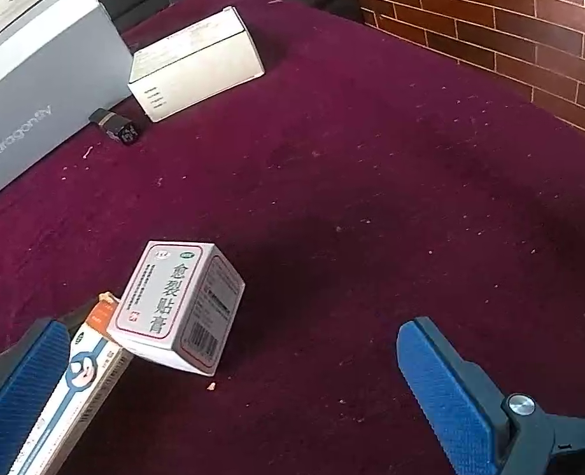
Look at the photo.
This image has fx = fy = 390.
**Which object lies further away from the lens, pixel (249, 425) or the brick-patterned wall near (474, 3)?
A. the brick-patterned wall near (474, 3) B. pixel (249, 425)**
A

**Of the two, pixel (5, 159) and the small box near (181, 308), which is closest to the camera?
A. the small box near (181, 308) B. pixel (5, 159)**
A

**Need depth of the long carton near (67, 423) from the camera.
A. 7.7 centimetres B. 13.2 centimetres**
B

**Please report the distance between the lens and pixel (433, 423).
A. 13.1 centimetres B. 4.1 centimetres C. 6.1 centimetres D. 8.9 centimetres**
D

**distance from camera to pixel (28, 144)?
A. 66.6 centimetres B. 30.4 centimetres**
B

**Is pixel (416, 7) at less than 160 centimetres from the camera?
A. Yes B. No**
A

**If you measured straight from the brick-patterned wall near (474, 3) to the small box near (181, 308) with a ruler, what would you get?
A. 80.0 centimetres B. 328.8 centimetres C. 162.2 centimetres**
A

